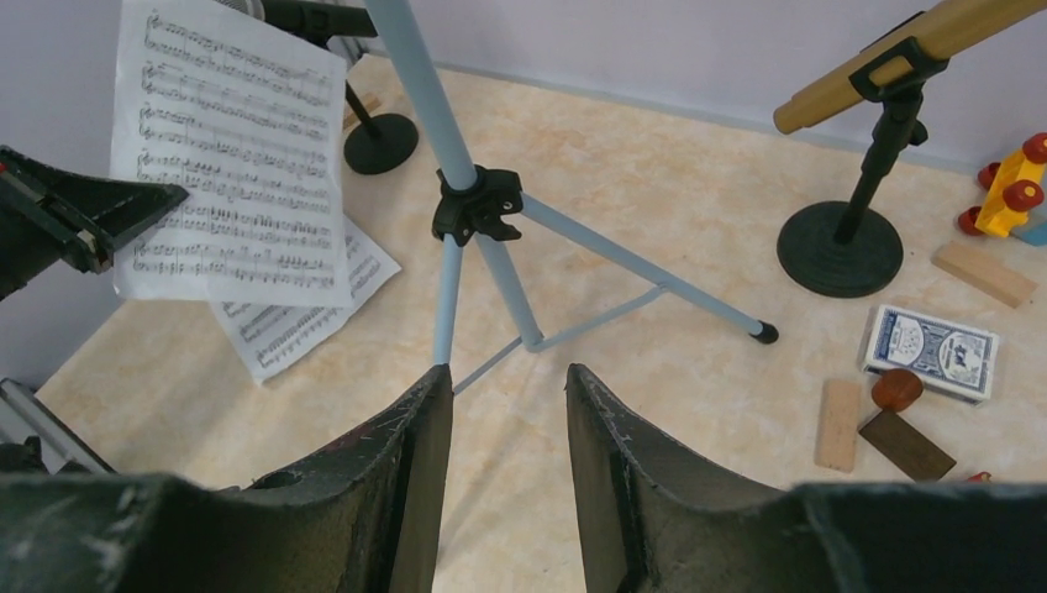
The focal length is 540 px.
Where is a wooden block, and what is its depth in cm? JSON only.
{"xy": [914, 454], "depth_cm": 42.1}
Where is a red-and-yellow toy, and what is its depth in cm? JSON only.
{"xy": [1009, 178], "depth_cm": 50.4}
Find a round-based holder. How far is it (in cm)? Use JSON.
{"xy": [845, 271], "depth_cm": 51.2}
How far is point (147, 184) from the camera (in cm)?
45.4
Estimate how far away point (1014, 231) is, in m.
0.501
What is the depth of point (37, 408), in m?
0.659
